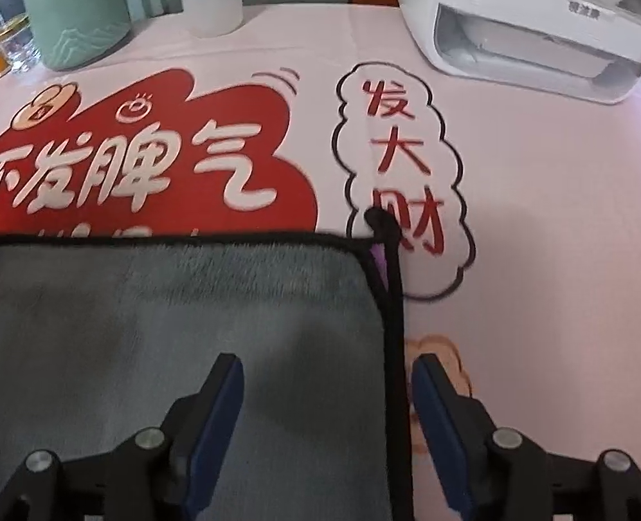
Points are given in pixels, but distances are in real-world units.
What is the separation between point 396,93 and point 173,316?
237 millimetres

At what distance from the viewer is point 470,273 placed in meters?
0.212

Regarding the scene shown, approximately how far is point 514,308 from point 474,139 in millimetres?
136

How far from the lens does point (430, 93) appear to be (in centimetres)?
29.6

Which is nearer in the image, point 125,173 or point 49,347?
point 49,347

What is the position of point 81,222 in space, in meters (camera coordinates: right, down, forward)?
(-0.160, -0.025, 0.228)

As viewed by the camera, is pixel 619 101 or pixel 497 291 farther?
pixel 619 101

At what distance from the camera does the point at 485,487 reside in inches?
2.62

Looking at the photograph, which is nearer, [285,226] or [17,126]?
[285,226]

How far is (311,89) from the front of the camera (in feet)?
0.966

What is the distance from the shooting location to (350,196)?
0.239 metres

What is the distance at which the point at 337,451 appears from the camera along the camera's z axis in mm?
157

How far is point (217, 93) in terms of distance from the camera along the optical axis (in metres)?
0.293

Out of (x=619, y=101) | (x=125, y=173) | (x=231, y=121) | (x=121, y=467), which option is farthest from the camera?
(x=619, y=101)

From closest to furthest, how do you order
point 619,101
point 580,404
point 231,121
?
point 580,404 → point 231,121 → point 619,101

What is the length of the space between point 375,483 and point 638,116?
1.473 feet

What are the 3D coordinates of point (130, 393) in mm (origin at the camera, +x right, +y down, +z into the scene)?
(-93, 65, 168)

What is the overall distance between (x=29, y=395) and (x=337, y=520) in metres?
0.171

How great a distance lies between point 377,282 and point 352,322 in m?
0.024

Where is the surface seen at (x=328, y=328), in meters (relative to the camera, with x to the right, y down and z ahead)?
(0.004, 0.032, 0.186)

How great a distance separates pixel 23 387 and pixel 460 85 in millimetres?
390

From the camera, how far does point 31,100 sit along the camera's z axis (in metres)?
0.308

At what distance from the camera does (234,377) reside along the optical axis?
0.113 meters
